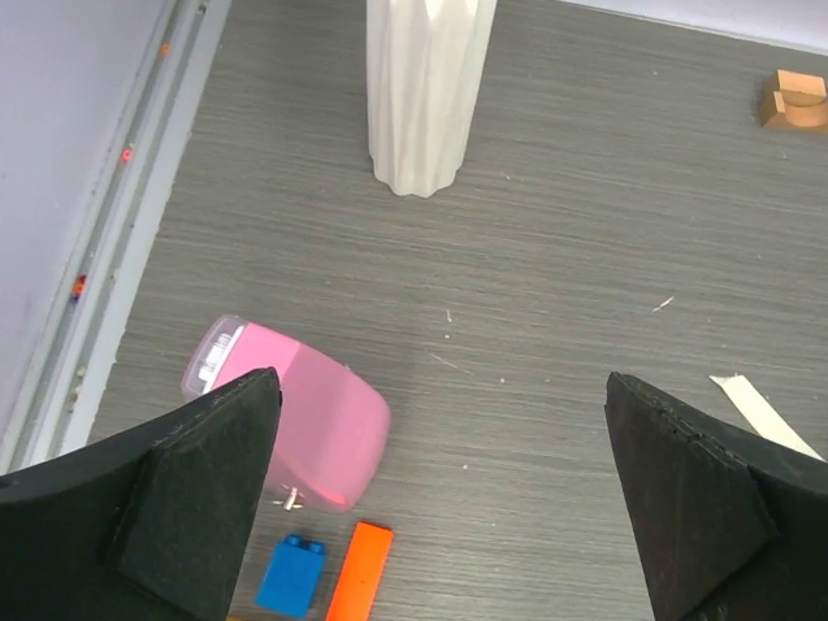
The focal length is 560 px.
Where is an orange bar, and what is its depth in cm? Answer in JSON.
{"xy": [359, 572], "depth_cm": 37.4}
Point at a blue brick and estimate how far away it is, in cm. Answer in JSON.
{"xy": [293, 574], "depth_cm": 35.2}
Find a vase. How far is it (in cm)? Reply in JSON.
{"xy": [426, 91], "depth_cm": 36.7}
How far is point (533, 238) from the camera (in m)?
0.492
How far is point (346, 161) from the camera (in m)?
0.497
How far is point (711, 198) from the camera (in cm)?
53.2
